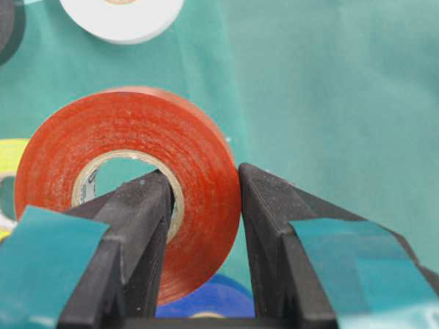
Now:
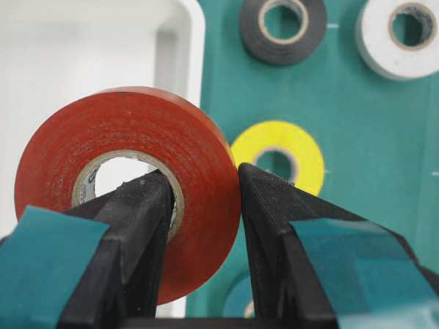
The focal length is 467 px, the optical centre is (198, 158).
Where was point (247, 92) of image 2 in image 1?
out of view
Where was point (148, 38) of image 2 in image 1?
out of view
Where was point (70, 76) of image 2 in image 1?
out of view
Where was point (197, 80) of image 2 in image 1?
out of view
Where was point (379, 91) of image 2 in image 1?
[118, 63]
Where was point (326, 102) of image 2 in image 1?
[58, 97]
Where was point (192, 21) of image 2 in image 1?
out of view
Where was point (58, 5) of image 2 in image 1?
out of view
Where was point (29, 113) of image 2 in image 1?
out of view
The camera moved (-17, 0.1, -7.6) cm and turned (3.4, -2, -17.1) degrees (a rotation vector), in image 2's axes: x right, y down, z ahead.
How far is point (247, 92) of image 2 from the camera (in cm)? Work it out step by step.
Match in image 1: out of view, so can't triangulate
Depth ≈ 38.0 cm
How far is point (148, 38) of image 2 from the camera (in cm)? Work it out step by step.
Match in image 1: out of view, so can't triangulate
Depth ≈ 38.7 cm
